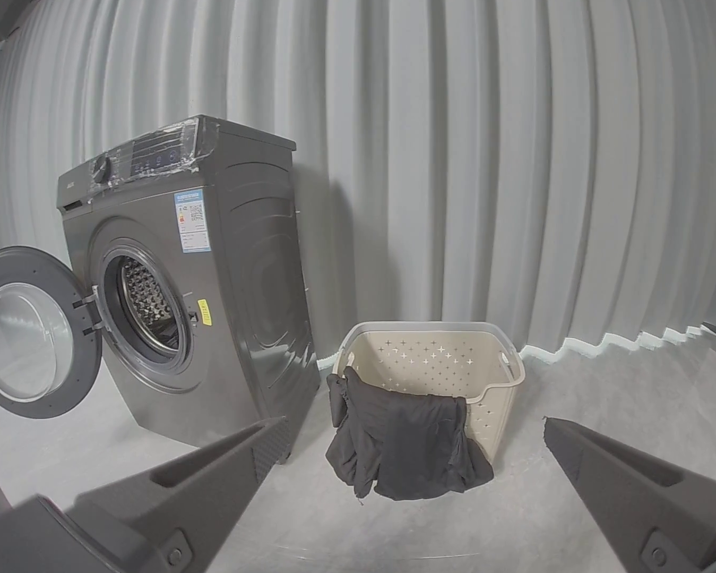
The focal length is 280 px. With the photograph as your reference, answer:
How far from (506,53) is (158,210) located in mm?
1106

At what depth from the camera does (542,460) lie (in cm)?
57.5

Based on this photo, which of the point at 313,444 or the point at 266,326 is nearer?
the point at 266,326

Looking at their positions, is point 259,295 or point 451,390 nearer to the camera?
point 259,295

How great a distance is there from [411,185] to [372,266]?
0.328m

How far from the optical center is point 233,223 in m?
0.538

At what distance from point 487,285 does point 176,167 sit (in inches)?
39.64

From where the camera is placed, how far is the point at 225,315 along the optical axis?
531mm

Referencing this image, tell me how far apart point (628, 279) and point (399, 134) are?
115.1 centimetres

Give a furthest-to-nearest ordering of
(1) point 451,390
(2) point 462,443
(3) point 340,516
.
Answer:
(1) point 451,390
(3) point 340,516
(2) point 462,443

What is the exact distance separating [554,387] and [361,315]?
0.793 m

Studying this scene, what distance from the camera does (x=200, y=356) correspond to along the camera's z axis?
59.2 centimetres

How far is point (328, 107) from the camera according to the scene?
0.887 meters

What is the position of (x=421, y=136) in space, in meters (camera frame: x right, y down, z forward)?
(0.195, -0.494, 0.820)

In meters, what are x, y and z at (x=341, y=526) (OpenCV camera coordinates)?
(-0.063, 0.556, 0.527)

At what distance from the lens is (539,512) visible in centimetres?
44.6

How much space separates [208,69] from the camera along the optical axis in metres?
0.852

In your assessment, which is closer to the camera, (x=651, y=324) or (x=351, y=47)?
(x=351, y=47)

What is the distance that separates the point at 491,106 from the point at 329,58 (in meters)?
0.599

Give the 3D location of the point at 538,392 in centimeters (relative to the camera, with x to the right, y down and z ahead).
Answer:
(64.0, 39.5, 82.5)

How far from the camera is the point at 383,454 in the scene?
48.3cm

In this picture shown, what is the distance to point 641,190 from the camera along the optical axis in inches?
27.75

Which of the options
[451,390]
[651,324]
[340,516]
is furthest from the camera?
[651,324]
